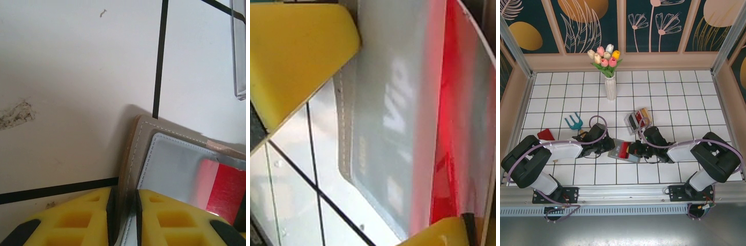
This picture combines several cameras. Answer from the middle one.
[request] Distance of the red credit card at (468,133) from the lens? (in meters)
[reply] Around 0.098 m.
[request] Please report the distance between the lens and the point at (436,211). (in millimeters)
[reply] I'd estimate 122 mm.
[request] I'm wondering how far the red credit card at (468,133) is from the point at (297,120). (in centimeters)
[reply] roughly 16.7 cm
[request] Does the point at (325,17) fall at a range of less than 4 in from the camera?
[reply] nope
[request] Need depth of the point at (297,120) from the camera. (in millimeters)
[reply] It's about 254 mm away.
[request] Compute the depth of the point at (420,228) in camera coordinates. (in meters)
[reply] I'd estimate 0.136 m.
